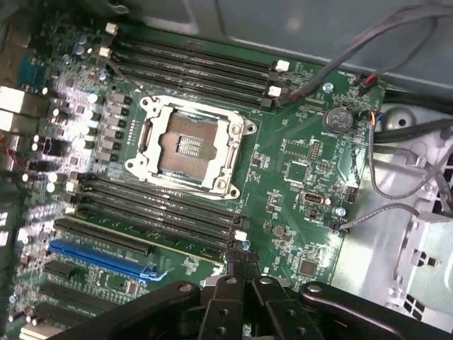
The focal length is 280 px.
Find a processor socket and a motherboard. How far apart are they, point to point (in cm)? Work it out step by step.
Processor socket: pixel (189, 142), depth ≈ 23.6 cm
Motherboard: pixel (161, 162), depth ≈ 23.8 cm
Offset in the image plane ≈ 3.0 cm
Depth offset = 23.8 − 23.6 = 0.2 cm
Distance = √(offset in the image plane² + depth offset²) = √(3.0² + 0.2²) = 3.0 cm
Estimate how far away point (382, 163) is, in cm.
23.6
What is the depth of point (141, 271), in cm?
23.4
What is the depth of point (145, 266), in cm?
24.3
